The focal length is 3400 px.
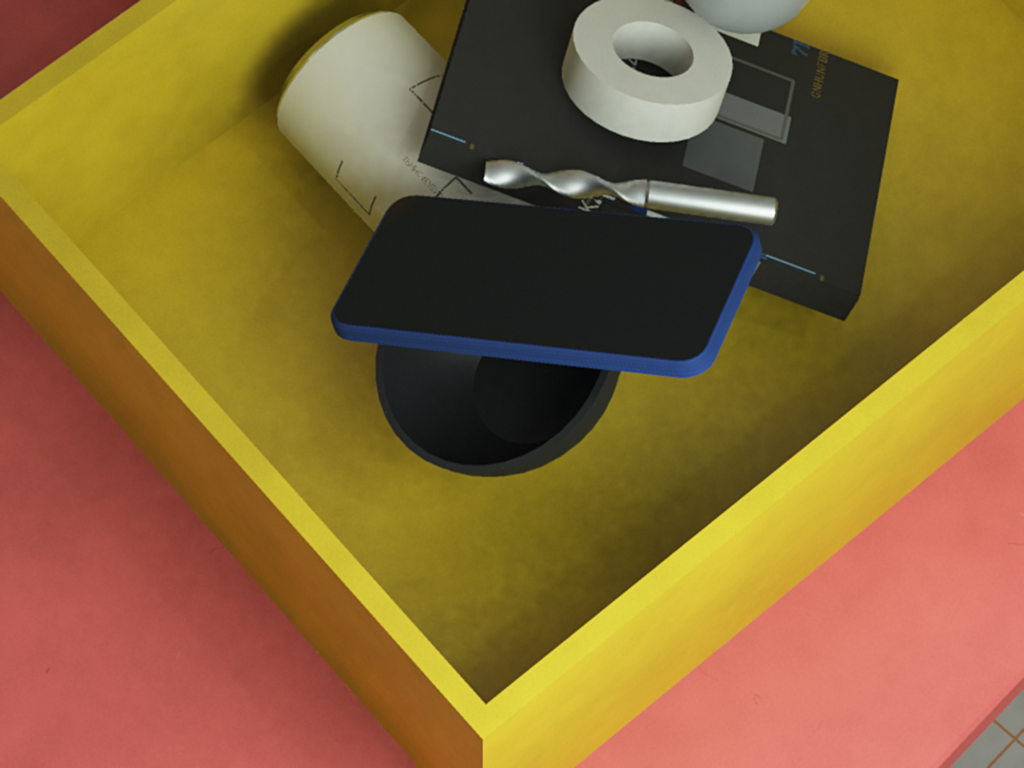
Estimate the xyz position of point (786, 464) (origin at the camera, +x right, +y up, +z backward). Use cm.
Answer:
(9.5, -2.8, -118.0)

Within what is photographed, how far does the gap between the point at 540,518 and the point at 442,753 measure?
125mm

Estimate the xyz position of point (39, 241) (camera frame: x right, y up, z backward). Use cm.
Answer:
(-16.9, 5.1, -121.5)

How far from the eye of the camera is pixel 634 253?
1210mm

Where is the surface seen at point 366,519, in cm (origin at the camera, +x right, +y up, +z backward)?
(-5.6, -5.2, -129.6)

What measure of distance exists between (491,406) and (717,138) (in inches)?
5.49

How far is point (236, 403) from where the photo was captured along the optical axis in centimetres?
131.6

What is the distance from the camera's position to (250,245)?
134.4cm

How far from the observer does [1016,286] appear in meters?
1.208

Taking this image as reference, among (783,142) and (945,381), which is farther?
(783,142)

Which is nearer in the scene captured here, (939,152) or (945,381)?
(945,381)

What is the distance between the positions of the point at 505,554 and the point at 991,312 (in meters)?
0.213

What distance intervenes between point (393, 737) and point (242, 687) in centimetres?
6.0

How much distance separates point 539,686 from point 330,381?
21.7 centimetres

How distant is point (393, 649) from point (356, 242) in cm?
23.4

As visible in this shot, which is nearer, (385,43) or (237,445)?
(237,445)

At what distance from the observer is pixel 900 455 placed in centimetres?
125.1

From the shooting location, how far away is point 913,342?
132.8cm

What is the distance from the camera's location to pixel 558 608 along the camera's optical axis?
50.47 inches

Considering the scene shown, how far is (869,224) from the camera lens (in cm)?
130.6

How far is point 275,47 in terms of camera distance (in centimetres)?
133.9
